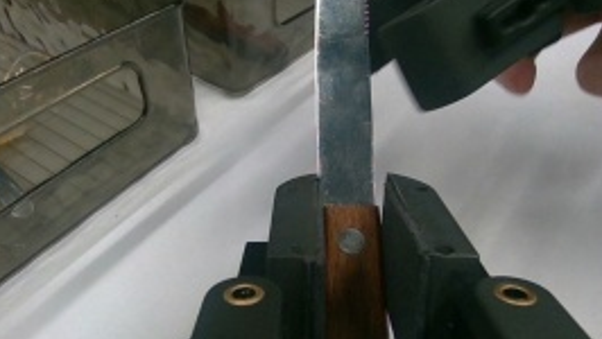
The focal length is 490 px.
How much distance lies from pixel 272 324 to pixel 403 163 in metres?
0.209

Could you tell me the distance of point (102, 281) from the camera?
0.657ft

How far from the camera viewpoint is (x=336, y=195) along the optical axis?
3.91 inches

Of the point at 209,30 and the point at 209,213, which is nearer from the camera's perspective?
the point at 209,213

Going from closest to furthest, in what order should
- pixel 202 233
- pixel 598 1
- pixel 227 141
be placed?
pixel 598 1 → pixel 202 233 → pixel 227 141

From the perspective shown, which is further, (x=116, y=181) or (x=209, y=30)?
(x=209, y=30)

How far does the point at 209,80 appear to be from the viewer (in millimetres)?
301

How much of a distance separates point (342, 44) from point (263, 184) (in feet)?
0.440

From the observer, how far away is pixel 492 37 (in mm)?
111

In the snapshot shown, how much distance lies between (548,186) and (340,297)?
0.671 ft

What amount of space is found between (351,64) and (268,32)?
18.6 cm

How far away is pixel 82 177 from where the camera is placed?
0.210m

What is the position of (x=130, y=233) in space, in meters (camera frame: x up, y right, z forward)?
(-0.029, -0.076, 0.218)

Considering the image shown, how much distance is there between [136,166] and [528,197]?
7.65 inches

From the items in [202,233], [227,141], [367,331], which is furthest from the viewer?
[227,141]

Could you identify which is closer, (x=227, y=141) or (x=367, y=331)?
(x=367, y=331)

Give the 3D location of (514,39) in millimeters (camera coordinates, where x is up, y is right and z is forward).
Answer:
(30, 50, 114)

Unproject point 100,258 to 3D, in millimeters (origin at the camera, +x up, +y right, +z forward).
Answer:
(-38, -85, 208)

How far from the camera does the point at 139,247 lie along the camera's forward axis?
213mm

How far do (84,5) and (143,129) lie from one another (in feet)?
0.297

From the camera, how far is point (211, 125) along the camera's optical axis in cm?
27.8

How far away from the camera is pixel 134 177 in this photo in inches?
9.38

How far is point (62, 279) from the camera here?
200mm
